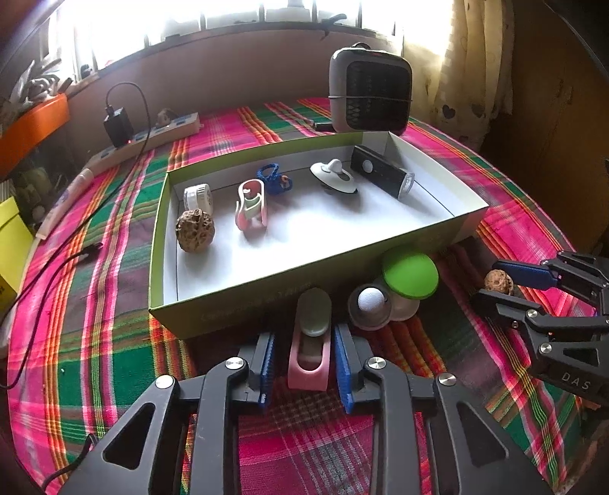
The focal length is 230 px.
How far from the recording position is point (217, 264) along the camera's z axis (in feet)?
0.500

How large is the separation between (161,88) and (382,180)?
20.67 inches

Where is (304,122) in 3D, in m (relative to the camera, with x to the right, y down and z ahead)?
(-0.001, -0.228, 0.344)

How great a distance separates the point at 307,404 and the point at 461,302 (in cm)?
11.9

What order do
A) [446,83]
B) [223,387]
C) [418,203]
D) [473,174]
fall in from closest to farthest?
[223,387] < [418,203] < [473,174] < [446,83]

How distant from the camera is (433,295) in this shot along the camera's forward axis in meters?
0.138

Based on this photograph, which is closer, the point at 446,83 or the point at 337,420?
the point at 337,420

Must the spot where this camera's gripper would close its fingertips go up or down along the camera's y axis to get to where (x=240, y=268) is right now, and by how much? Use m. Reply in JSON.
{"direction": "up", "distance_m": 0.029}

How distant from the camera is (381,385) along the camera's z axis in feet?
0.209

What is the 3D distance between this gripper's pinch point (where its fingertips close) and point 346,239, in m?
0.068

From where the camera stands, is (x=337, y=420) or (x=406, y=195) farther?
(x=406, y=195)

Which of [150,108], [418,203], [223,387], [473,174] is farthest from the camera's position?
[150,108]

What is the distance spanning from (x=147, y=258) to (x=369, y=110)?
0.303 m

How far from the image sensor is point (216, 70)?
37.8 cm

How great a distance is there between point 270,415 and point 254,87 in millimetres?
604

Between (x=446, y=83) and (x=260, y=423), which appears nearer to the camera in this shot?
(x=260, y=423)

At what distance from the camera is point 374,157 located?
19.9 cm

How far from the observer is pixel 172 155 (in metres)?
0.281

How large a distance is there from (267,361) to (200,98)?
57.1 centimetres

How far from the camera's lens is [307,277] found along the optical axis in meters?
0.114

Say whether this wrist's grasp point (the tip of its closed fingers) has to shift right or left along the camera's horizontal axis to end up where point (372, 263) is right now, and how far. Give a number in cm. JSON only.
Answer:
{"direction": "right", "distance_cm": 3.8}

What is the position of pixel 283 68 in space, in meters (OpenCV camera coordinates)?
(-0.052, -0.462, 0.430)

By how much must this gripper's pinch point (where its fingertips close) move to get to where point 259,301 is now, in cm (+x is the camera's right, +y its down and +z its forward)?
(-2.2, -1.4, -1.7)

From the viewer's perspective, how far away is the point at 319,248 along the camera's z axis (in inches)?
6.39

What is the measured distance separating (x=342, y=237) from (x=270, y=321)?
0.086 meters

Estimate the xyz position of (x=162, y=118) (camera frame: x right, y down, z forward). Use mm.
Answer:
(-265, -262, 320)

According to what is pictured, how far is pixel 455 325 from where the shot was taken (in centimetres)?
12.4
